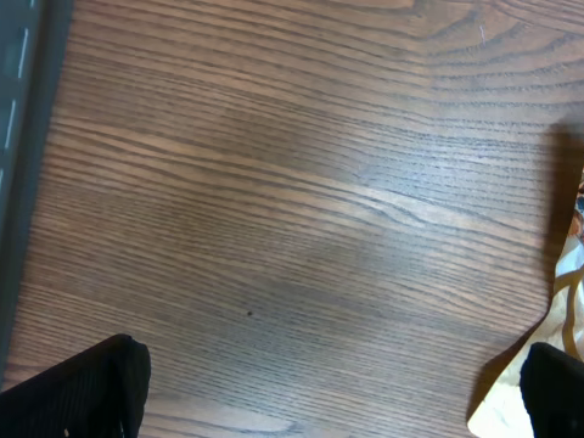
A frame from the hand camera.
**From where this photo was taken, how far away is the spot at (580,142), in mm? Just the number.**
231

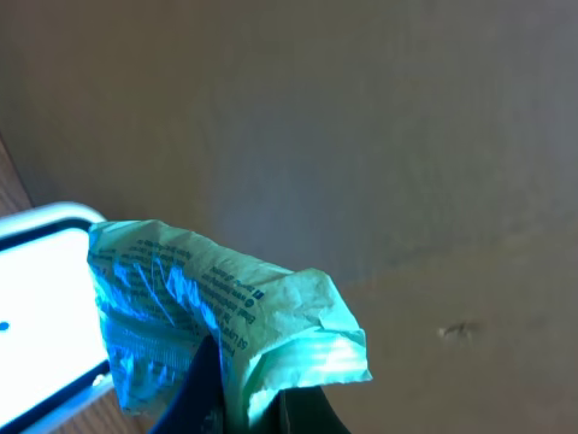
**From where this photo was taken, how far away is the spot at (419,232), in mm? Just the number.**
198

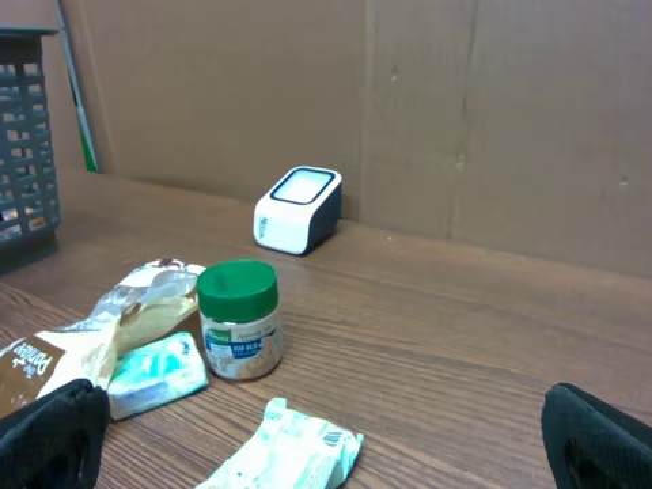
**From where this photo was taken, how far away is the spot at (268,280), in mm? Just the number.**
362

